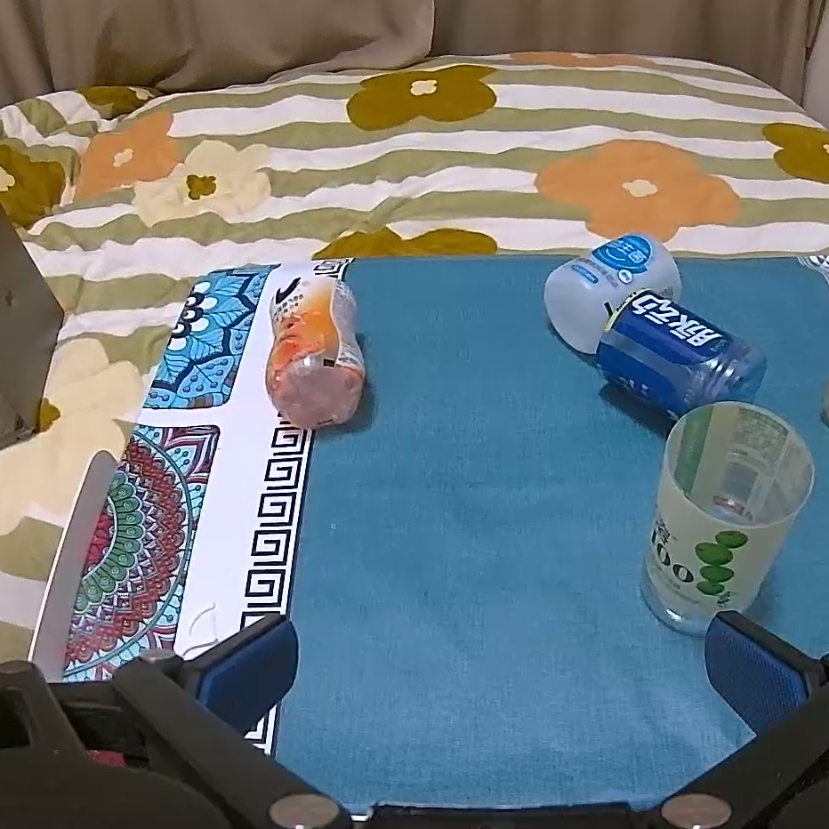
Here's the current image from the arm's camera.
If the orange cup at (315, 355) should be pushed away from the blue cup at (679, 355), do the fingers go on its left or right side in the camera image?
(A) right (B) left

A

If this photo were rotated 90 degrees clockwise, would the white-and-blue cup at (607, 289) end up below or above the orange cup at (315, 355)?
(A) above (B) below

B

